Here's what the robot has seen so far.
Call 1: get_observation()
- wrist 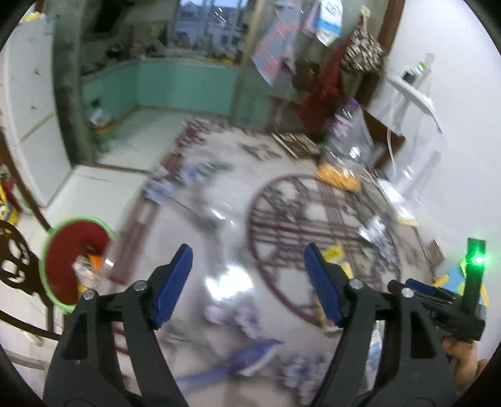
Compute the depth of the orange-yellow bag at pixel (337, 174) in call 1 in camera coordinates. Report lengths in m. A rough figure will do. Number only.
0.54
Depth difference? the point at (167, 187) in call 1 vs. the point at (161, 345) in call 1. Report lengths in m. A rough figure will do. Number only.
0.21
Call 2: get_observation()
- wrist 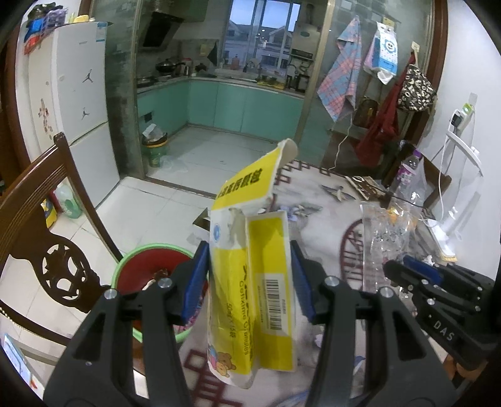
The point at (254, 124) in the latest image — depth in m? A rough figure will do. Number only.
2.51
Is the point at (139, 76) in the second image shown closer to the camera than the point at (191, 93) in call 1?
yes
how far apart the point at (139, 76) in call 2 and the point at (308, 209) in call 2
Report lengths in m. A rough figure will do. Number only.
2.51
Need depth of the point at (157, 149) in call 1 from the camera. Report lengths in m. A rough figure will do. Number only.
1.68
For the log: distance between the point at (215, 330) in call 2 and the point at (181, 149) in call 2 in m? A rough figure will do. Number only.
2.24
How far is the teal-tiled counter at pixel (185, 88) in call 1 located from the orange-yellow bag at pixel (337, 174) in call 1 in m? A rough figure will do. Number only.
2.38
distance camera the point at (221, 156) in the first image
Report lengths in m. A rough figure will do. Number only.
0.52
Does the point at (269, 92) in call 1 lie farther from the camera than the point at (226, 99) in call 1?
no
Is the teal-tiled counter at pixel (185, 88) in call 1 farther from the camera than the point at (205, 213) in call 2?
yes
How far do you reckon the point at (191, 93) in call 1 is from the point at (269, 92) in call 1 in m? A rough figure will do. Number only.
1.66
